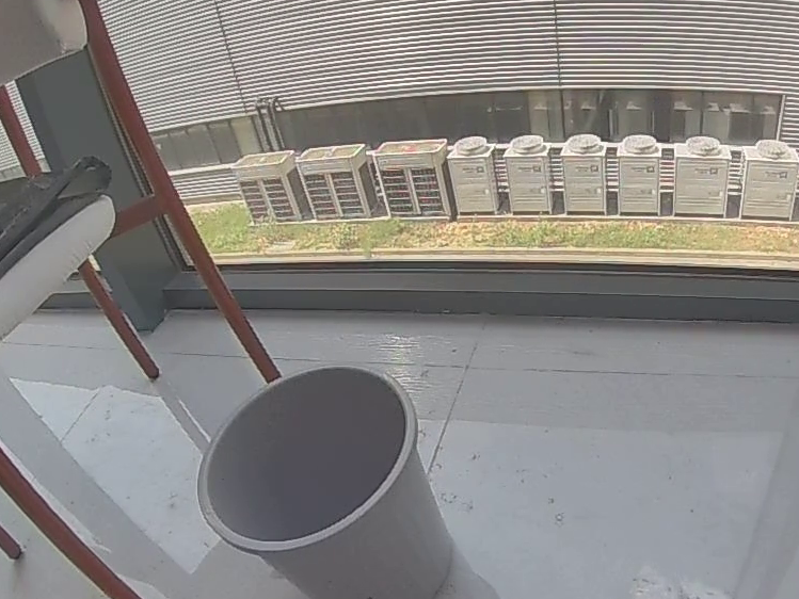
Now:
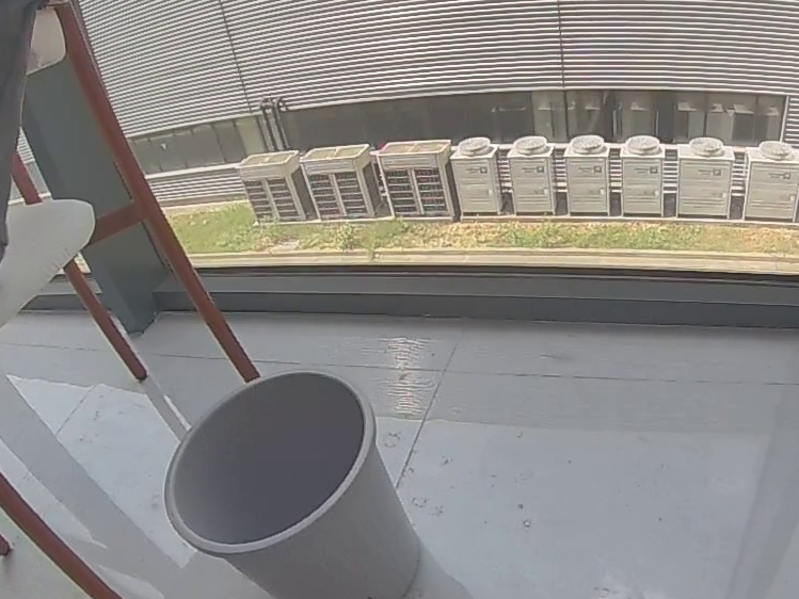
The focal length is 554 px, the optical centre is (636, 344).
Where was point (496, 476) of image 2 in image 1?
[524, 471]
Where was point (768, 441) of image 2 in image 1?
[791, 434]
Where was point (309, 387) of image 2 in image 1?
[347, 382]
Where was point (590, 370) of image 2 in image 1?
[612, 365]
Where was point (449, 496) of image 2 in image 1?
[478, 491]
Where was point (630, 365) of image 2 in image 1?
[652, 360]
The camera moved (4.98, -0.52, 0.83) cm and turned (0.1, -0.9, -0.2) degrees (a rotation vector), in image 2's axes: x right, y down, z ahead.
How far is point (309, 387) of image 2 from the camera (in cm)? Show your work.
In image 1: (347, 382)
Lens distortion: too large to triangulate
Estimated depth ~ 56.5 cm
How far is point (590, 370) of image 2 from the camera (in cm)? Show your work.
In image 1: (612, 365)
Lens distortion: small
Corrected for the turn = (612, 365) rotated by (-0.1, 0.9, 0.2) degrees = (621, 366)
Disparity in x = 621 - 590 = 31 px
Pixels from centre = 621 - 636 = -15 px
Depth = (focal length * move right - pixels from centre * move ahead) / disparity = (554 * 4.98 - (-15) * 0.83) / 31 = (2758.92 - (-12.45)) / 31 = 2771.37 / 31 = 89.4 cm
